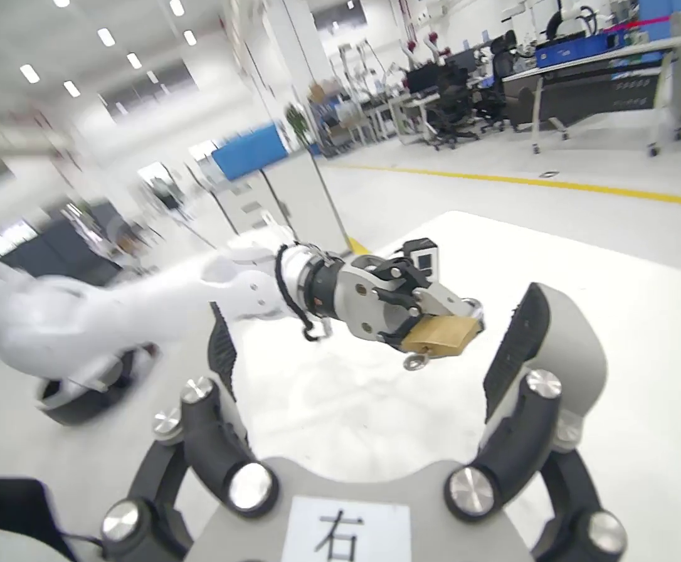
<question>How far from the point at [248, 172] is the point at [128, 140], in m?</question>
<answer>about 5.25 meters</answer>
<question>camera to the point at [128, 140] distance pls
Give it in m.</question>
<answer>about 5.54 meters</answer>
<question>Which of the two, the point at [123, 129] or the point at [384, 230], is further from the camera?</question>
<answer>the point at [123, 129]</answer>
